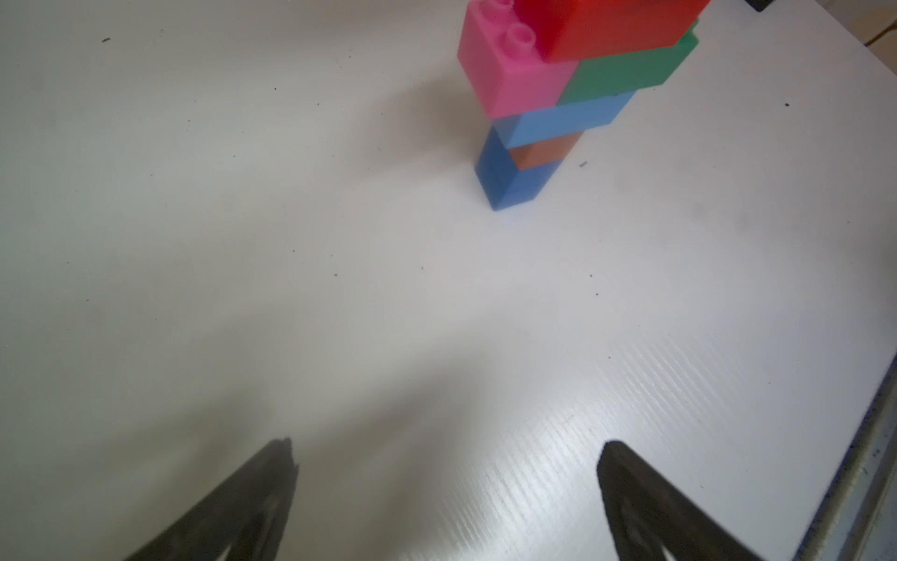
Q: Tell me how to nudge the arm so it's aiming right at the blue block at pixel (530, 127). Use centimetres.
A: Right by 3.5 centimetres, up by 8.2 centimetres.
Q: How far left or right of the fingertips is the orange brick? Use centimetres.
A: Right by 5.2 centimetres.
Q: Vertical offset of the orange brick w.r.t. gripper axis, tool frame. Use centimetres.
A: Up by 7.0 centimetres.
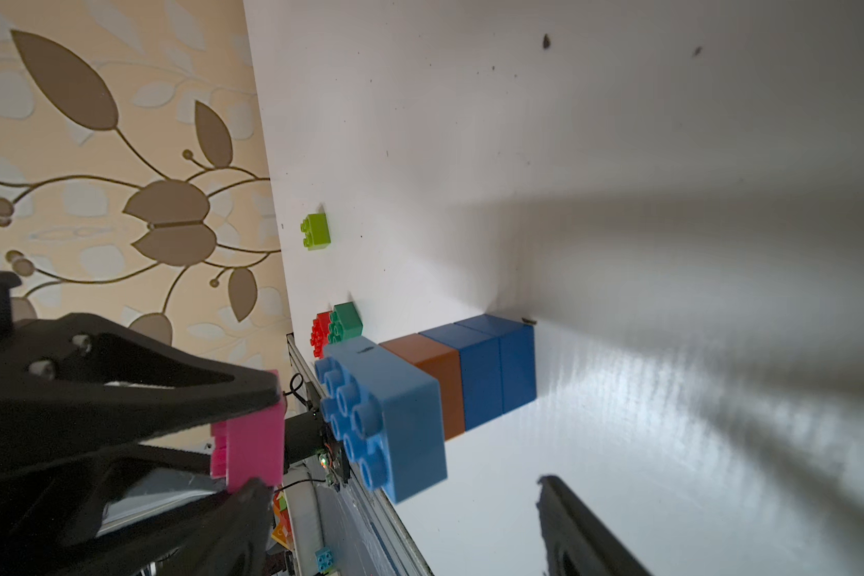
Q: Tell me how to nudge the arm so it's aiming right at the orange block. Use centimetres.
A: Right by 1.1 centimetres, up by 2.0 centimetres.
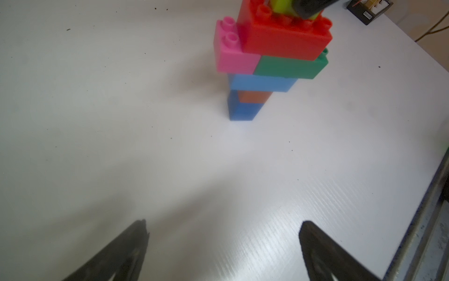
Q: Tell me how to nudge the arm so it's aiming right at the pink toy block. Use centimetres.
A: Right by 0.8 centimetres, up by 8.4 centimetres.
